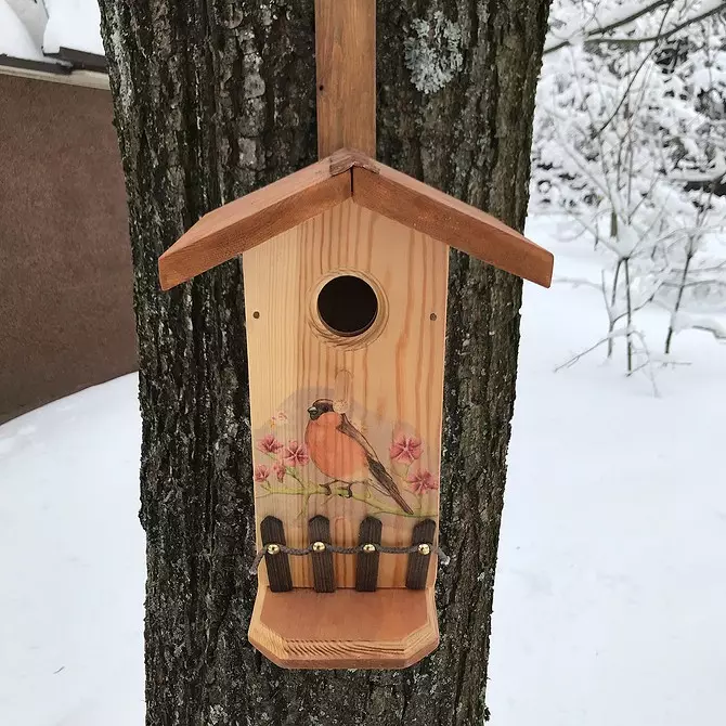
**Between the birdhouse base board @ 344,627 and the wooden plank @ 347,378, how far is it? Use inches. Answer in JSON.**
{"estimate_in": 6.7}

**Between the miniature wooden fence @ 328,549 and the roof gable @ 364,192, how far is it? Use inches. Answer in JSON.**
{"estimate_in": 10.3}

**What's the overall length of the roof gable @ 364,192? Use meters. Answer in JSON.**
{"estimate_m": 0.237}

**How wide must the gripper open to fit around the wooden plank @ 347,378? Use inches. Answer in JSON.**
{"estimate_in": 5.2}

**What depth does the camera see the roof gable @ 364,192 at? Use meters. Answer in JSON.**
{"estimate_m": 0.685}

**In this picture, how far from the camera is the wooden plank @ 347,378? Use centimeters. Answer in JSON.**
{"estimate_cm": 77.0}

